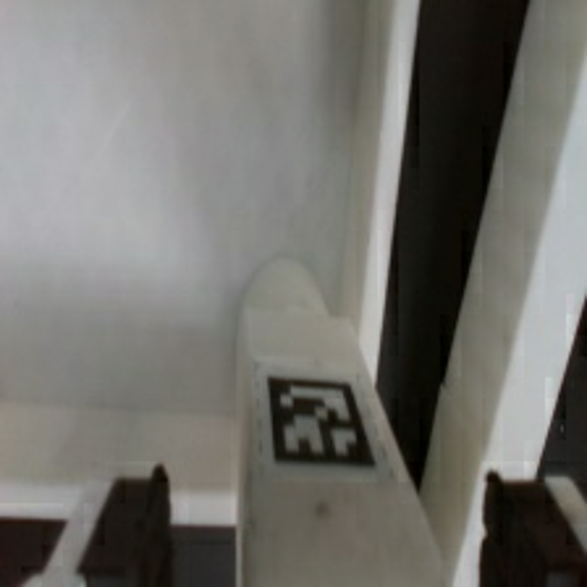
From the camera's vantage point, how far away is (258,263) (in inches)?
5.54

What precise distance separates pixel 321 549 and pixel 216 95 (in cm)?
8.8

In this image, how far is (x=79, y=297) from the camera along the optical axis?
0.135 m

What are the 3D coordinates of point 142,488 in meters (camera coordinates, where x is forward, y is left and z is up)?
(0.078, 0.029, -0.021)

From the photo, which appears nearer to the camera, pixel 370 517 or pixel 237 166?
pixel 370 517

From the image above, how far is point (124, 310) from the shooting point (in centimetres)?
13.8

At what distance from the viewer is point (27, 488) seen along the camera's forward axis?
0.123 m

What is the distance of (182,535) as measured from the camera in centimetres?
16.0

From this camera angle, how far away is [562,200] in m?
0.121

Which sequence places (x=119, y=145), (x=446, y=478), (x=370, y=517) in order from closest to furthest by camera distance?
(x=370, y=517) < (x=119, y=145) < (x=446, y=478)

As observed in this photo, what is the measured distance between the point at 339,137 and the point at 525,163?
5.9cm

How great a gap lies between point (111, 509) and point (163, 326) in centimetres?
6.8

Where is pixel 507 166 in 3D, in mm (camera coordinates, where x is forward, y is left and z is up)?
(139, -70, 23)

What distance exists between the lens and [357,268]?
0.132 meters

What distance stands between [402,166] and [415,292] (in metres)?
0.027

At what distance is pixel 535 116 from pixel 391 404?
7.4cm

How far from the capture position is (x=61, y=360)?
0.138 metres

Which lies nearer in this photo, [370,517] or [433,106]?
[370,517]

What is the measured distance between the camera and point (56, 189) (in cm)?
12.8

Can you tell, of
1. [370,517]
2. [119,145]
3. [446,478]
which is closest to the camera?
[370,517]

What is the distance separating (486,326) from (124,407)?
126mm

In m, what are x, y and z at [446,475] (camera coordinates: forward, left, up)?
(0.156, -0.056, -0.039)
